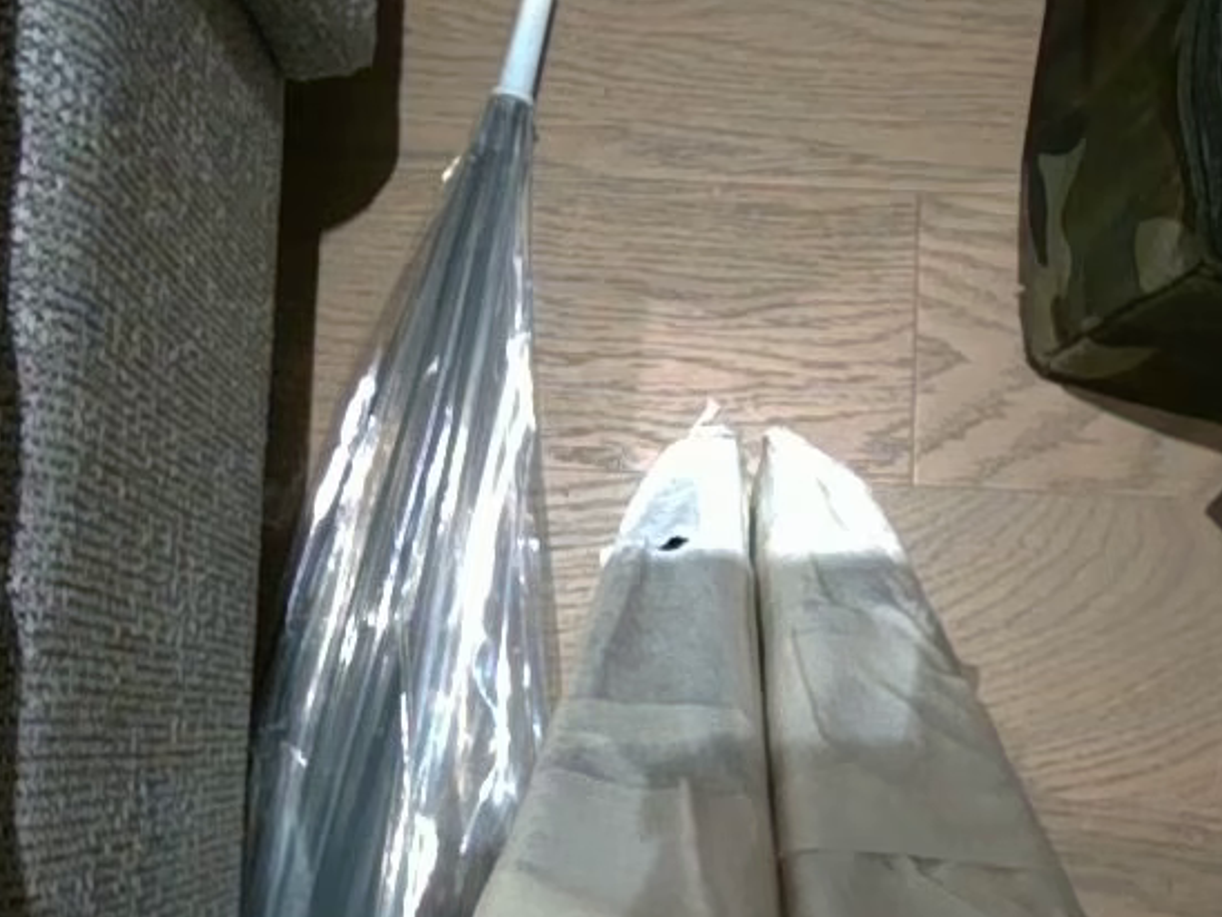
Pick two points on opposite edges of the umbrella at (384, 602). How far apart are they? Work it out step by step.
True size: about 11.1 cm
Edge pixels: (293, 583), (553, 639)
Size in the image = sqrt((553 - 293)^2 + (639 - 583)^2) = 266 px
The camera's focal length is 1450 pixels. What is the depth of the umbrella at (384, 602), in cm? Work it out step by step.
Distance from the camera = focal length * true size / size in the image = 1450 * 11.1 / 266 = 60.5 cm
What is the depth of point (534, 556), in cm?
62.2
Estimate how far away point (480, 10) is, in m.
0.660
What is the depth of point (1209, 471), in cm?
63.6
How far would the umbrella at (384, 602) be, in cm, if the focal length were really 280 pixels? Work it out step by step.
Distance from the camera = focal length * true size / size in the image = 280 * 11.1 / 266 = 11.7 cm
